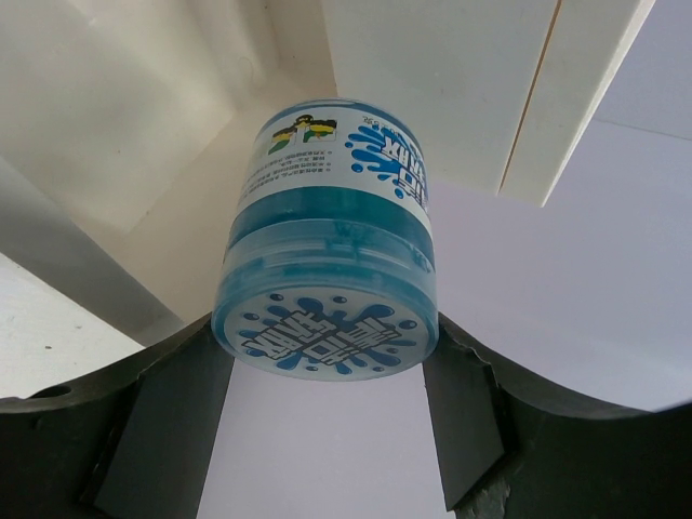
farther object (pixel <114, 458> | the blue jar at <330, 216>): blue jar at <330, 216>
depth reading for pixel <221, 498> (cm): 48
range to pixel <563, 235> (cm): 46
